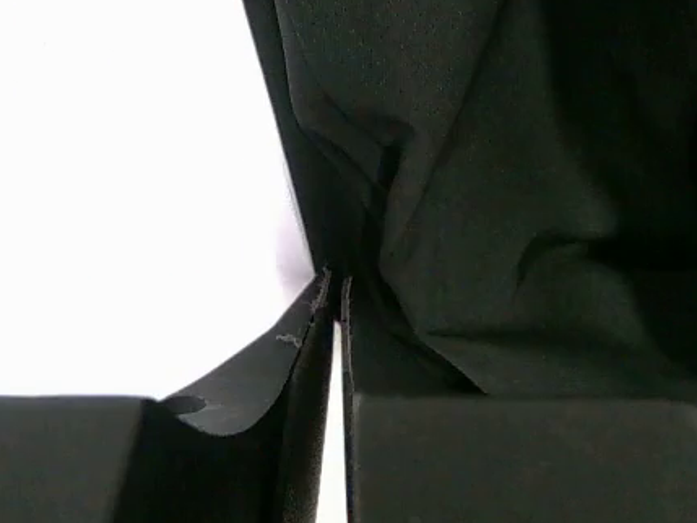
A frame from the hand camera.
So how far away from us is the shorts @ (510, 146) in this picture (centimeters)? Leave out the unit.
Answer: 14.4
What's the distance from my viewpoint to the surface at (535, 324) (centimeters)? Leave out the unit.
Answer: 16.6
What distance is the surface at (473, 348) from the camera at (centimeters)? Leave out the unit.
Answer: 16.3
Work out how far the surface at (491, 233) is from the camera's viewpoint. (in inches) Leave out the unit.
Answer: 6.0
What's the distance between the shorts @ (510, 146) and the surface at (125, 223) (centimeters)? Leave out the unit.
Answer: 8.7
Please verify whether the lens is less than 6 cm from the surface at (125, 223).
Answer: No.
